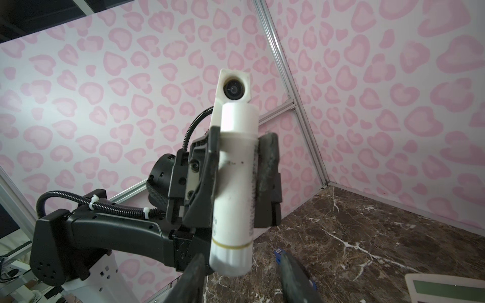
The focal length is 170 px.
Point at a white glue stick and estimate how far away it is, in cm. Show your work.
Location: (236, 188)
Edges: (216, 187), (255, 190)
Apparent span = √((255 − 216)² + (190 − 187)²) = 39 px
Physical span ≈ 2.2 cm
Depth = focal length × physical span ÷ apparent span = 170 × 2.2 ÷ 39 = 9.6 cm
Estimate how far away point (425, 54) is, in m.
0.361
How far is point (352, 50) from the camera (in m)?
0.489
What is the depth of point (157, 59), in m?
0.631
